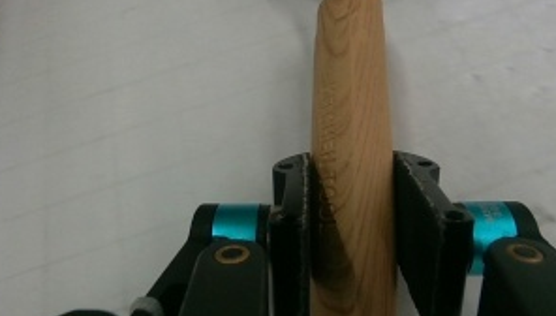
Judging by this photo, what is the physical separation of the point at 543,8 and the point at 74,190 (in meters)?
0.170

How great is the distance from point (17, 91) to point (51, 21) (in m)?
0.037

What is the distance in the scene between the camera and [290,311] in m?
0.070

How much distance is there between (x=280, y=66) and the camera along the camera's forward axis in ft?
0.476

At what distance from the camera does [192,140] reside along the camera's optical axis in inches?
5.41

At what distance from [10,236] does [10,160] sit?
0.029 m

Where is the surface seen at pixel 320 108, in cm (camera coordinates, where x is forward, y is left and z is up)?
(10.1, -1.1, 1.2)

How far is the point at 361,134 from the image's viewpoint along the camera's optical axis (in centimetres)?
9.2

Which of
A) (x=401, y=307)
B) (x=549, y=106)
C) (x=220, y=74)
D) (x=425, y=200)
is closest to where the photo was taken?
(x=425, y=200)

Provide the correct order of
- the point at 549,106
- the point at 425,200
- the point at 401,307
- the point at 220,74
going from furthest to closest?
1. the point at 220,74
2. the point at 549,106
3. the point at 401,307
4. the point at 425,200

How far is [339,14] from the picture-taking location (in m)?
0.112

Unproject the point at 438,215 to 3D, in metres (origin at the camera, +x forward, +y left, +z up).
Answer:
(0.065, -0.026, -0.009)

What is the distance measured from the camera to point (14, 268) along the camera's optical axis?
0.127m

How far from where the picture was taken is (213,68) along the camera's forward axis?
0.495ft

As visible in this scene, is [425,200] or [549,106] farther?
[549,106]

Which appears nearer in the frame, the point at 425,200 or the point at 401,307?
the point at 425,200

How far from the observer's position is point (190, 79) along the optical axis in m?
0.150

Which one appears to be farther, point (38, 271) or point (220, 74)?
point (220, 74)

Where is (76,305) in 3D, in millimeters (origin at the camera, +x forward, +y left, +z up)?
(118, 57, -42)

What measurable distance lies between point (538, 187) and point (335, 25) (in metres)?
0.071

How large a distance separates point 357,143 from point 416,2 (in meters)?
0.085

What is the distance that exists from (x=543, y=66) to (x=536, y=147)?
31mm

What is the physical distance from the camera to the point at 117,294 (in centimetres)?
11.7
